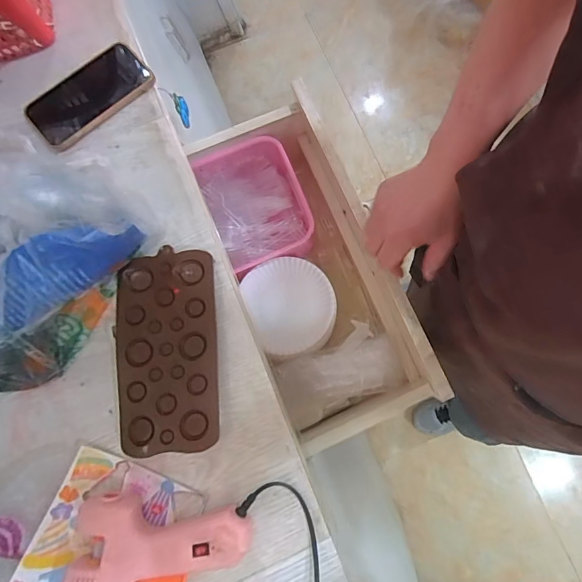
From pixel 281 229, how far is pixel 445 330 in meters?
0.289

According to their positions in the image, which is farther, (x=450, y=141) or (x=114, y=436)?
(x=114, y=436)

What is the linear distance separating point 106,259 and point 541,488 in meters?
1.406

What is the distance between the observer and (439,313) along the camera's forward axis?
0.465 m

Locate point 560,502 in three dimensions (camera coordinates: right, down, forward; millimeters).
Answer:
(839, 654, 1228)

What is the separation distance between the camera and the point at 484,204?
27.9cm

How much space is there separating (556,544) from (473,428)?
84.1 cm

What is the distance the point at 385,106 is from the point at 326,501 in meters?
1.305

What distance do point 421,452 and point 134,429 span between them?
1073 millimetres

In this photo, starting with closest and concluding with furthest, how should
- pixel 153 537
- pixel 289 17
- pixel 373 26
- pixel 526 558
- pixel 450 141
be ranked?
pixel 450 141, pixel 153 537, pixel 526 558, pixel 373 26, pixel 289 17

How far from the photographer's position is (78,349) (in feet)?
1.674

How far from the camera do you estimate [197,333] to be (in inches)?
18.81

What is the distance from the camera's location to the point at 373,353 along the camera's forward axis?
0.520 m

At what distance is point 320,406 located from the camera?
57.9 centimetres

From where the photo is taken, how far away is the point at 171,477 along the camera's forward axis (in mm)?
480

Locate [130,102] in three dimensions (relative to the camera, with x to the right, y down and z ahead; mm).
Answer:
(-192, -236, 540)

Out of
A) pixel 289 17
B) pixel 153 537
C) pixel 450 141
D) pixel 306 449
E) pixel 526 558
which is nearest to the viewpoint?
pixel 450 141

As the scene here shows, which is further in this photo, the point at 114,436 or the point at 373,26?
the point at 373,26

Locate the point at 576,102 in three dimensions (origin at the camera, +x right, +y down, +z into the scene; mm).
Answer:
(164, -108, 205)

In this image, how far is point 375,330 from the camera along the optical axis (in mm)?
604

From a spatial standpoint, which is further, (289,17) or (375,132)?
(289,17)

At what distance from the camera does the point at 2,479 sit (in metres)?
0.512

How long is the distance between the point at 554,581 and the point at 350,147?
5.183 feet
